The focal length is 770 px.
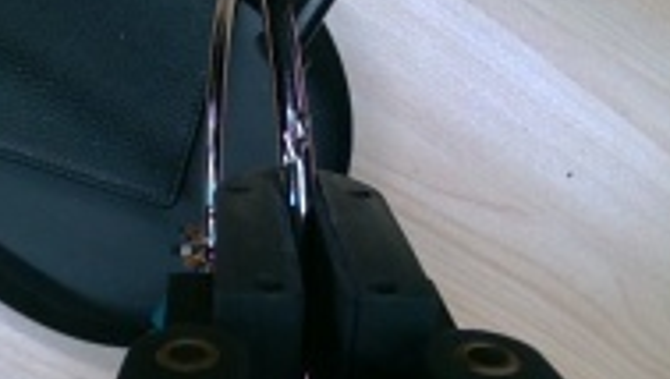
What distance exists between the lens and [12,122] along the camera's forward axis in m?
0.272

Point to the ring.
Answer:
(260, 51)

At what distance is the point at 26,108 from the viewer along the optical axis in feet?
0.898

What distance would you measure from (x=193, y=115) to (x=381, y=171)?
76 mm

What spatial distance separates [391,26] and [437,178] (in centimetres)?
6.2

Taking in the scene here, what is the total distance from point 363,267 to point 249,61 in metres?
0.219

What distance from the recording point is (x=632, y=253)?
321 mm

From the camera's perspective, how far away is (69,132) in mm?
277

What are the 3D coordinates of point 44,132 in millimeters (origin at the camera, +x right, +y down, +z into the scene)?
(-108, -21, 275)

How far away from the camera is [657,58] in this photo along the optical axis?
0.322m

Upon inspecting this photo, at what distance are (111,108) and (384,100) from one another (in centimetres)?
10.5

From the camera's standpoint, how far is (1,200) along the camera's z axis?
0.282 m

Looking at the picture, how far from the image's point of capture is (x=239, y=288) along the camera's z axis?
8.2 cm

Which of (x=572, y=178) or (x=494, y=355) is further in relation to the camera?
(x=572, y=178)

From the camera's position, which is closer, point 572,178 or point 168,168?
point 168,168

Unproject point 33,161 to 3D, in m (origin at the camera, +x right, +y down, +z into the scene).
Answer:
(-0.112, -0.011, 0.274)

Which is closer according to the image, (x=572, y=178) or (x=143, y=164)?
(x=143, y=164)

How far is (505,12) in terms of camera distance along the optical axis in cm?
31.3
